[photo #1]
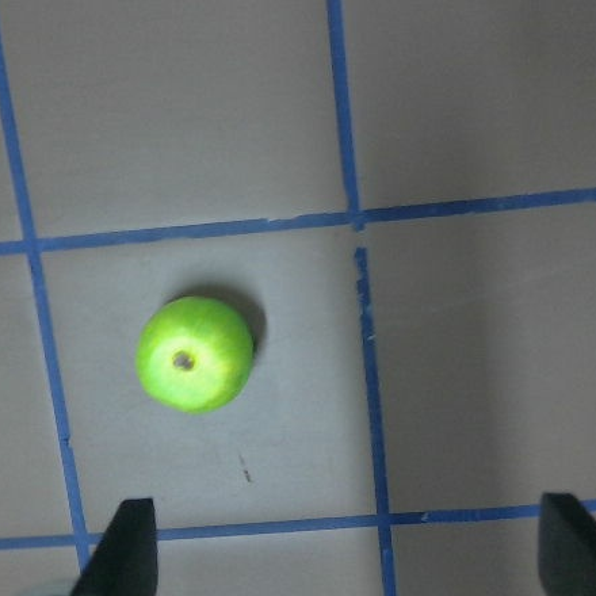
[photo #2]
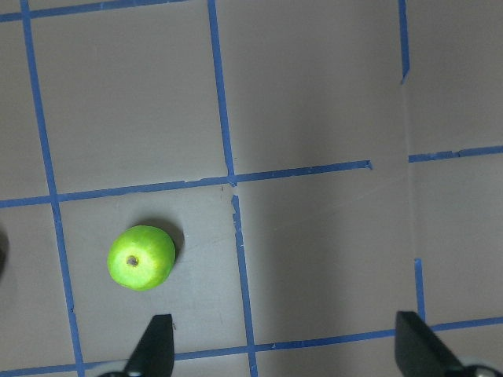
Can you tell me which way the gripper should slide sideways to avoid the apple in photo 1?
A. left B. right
B
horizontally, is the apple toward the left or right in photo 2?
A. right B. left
B
